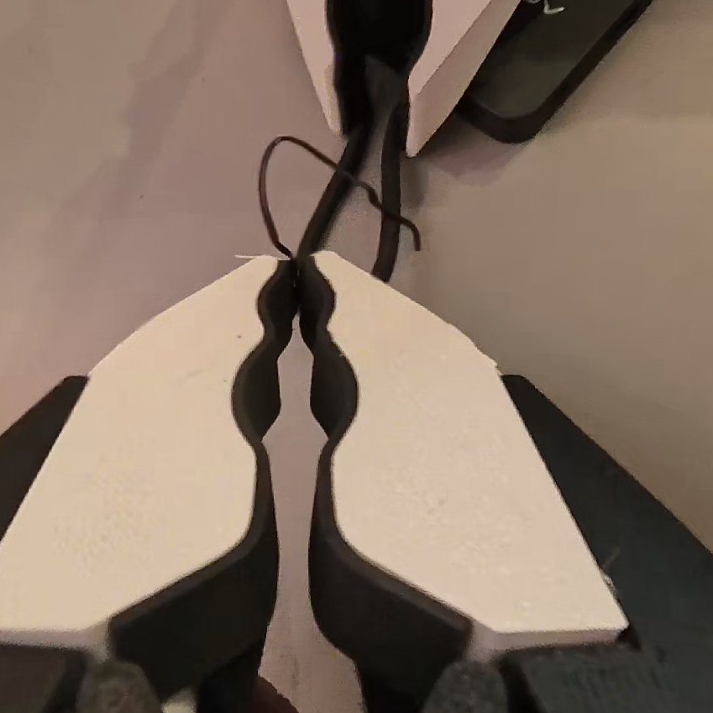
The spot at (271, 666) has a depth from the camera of 6.6 inches.
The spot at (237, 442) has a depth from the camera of 3.3 inches.
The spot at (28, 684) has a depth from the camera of 2.3 inches.
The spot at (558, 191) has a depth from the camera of 6.9 inches.
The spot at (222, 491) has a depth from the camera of 3.0 inches.
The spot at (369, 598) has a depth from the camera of 2.7 inches.
